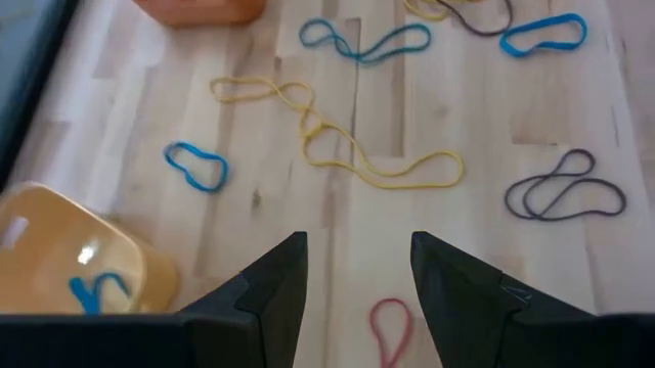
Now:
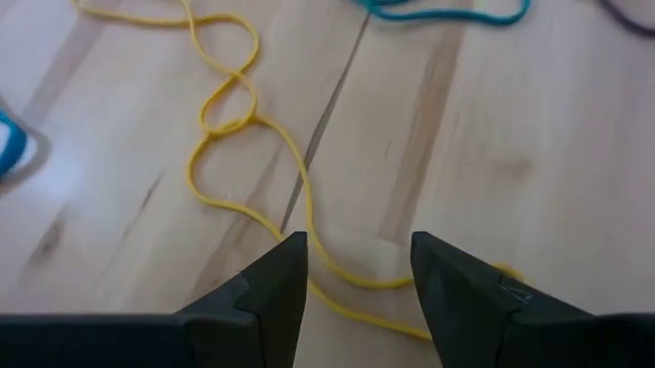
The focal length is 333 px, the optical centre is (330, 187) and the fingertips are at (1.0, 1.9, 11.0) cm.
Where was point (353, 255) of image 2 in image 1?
[384, 165]
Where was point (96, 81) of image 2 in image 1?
[243, 130]
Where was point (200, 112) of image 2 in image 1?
[297, 129]
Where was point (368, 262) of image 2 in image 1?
[391, 166]
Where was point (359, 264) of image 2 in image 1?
[388, 168]
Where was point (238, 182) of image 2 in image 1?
[326, 152]
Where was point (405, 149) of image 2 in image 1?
[393, 117]
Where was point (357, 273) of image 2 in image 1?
[388, 171]
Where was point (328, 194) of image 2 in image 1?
[366, 145]
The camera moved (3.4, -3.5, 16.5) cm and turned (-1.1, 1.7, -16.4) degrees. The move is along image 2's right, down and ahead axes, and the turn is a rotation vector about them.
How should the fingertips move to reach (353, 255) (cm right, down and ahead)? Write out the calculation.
Same point in image 1: (384, 165)
Lens distortion: small
Corrected for the turn = (384, 165) rotated by (1.1, -1.7, 16.4) degrees = (379, 173)
Shift in y = 173 - 255 = -82 px
Pixels from centre = 173 - 187 = -14 px
Depth = (focal length * move down - pixels from centre * move ahead) / shift = (333 * (-3.5) - (-14) * 16.5) / (-82) = (-1165.5 - (-231)) / (-82) = -934.5 / (-82) = 11.4 cm
Right of the camera = (x - centre x) * depth / focal length = (353 - 330) * 11.4 / 333 = 0.8 cm
Down from the camera = (y - centre y) * depth / focal length = (255 - 187) * 11.4 / 333 = 2.3 cm
Offset = (right, down, depth) - fingertips = (0.8, 2.3, 11.4) - (1.0, 1.9, 11.0) = (-0.2, 0.4, 0.4) cm
Between the fingers? yes
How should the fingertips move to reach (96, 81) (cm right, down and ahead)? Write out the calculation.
Same point in image 1: (243, 130)
Lens distortion: small
Corrected for the turn = (243, 130) rotated by (1.1, -1.7, 16.4) degrees = (253, 99)
Shift in x = 253 - 96 = 157 px
Pixels from centre = 253 - 330 = -77 px
Depth = (focal length * move right - pixels from centre * move ahead) / shift = (333 * 3.4 - (-77) * 16.5) / 157 = (1132.2 - (-1270.5)) / 157 = 2402.7 / 157 = 15.3 cm
Right of the camera ≈ -10.9 cm
Down from the camera ≈ -4.9 cm
Offset = (right, down, depth) - fingertips = (-10.9, -4.9, 15.3) - (1.0, 1.9, 11.0) = (-11.9, -6.8, 4.3) cm
Between the fingers? no
